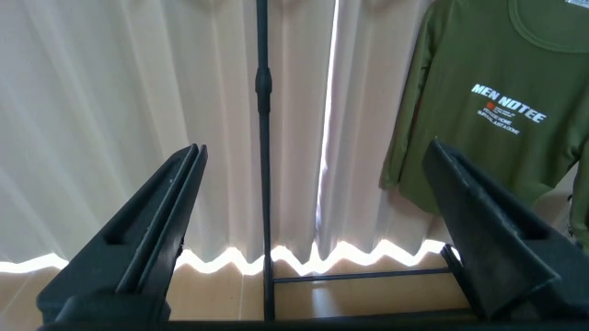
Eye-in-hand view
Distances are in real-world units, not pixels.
Straight-line distance, pixel (147,58) to pixel (436,51): 27 in.
Straight-line distance, pixel (218,89) to pixel (512,38): 26 in.
Straight-line distance, pixel (434,254) to pixel (565,146): 30 in.
Relative to pixel (218,89), pixel (434,254) is further back by 17 in.
With pixel (512,38) set to zero depth, pixel (436,51) sits at 5 in.
The camera's distance to pixel (108,159) is greater than its distance to pixel (147,58) by 6 in.
The distance from the camera to pixel (565,146) is 23 in.
